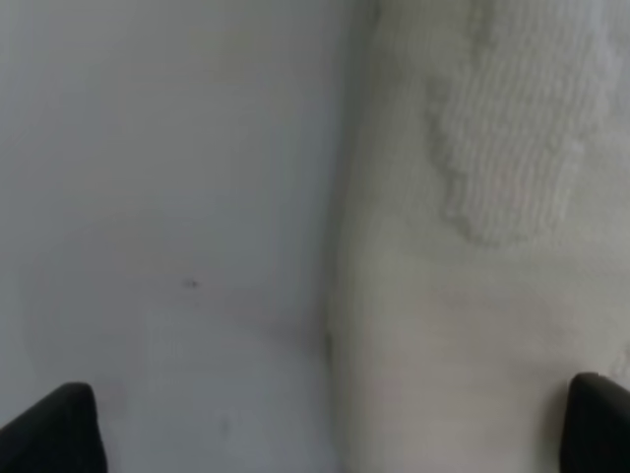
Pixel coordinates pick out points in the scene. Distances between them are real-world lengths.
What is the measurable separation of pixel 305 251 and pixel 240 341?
26mm

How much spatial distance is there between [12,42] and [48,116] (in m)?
0.01

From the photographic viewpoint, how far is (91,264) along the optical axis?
132mm

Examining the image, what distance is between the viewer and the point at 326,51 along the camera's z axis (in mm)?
114

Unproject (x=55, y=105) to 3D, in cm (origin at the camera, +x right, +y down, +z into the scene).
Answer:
(-5.3, -2.7, 12.3)

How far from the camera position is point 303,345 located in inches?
5.26

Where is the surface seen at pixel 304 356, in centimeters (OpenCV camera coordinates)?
(-0.3, 2.7, 13.4)

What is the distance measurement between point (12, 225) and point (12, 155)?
16 millimetres

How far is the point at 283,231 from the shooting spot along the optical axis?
12.6 cm

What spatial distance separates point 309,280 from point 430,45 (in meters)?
0.05

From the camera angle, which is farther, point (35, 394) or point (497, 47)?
point (35, 394)

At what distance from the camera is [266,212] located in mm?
125

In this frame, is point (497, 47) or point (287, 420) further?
point (287, 420)

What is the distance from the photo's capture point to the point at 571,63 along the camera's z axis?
102 millimetres

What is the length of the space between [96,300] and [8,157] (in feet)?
0.12

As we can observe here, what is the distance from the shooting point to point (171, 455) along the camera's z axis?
0.476ft

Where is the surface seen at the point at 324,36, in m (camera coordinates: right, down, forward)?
(0.001, -0.038, 0.114)

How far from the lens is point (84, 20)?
0.12 metres

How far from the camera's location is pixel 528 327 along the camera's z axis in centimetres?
11.3
